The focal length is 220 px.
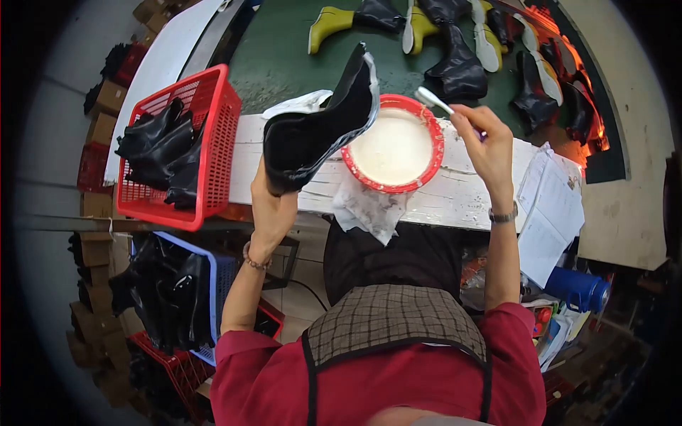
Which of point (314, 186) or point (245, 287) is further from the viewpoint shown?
point (314, 186)

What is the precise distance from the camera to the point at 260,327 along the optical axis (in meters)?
1.082

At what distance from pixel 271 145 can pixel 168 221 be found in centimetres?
35.1

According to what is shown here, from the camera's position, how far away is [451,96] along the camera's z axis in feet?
1.394

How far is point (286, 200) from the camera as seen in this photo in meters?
0.279

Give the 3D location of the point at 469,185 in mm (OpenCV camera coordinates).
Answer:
(272, -48, 432)

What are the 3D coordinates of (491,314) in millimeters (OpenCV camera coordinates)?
(230, 170, 260)

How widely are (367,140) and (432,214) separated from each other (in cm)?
20.6

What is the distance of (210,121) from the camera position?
34.6 cm

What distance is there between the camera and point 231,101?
43.3 centimetres

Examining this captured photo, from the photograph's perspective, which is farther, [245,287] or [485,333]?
[245,287]

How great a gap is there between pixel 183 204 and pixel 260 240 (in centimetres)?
31.5

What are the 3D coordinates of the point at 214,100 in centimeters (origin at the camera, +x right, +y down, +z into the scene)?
(-27.0, -21.8, 34.6)

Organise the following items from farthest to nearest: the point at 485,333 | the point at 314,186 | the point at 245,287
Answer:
the point at 314,186, the point at 245,287, the point at 485,333

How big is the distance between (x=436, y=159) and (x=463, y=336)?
0.302 metres

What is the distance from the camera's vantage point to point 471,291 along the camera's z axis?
604 mm

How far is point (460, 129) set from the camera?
10.30 inches

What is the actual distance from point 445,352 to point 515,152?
0.504 meters

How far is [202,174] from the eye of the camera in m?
0.348

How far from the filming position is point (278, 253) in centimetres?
121.9

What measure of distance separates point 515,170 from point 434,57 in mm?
395

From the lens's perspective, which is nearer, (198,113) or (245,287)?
(245,287)

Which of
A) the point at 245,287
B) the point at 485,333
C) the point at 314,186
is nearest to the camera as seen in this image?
the point at 485,333
